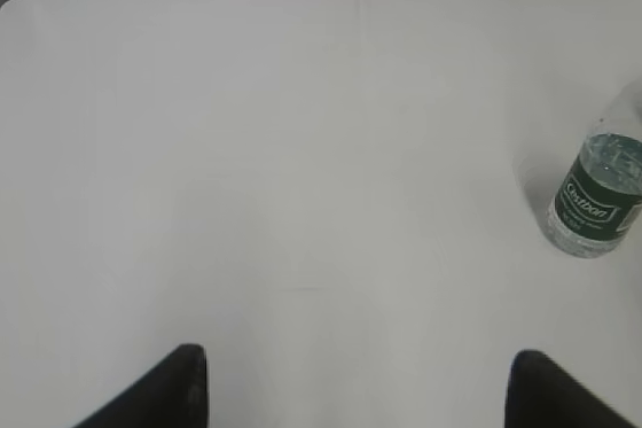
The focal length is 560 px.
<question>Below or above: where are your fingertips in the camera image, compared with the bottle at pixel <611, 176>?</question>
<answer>Below</answer>
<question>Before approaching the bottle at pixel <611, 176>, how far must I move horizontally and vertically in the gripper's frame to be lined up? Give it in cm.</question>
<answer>16.6 cm right, then 2.7 cm down</answer>
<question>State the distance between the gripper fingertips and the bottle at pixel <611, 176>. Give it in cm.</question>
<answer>About 31.4 cm</answer>
